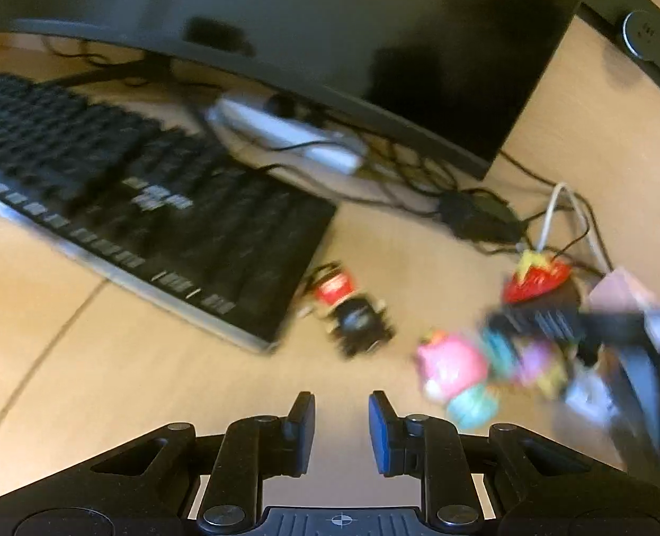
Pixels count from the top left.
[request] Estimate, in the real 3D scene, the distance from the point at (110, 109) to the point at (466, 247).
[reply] 373 mm
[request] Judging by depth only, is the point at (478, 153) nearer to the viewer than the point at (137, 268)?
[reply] no
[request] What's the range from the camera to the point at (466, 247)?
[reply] 415 mm
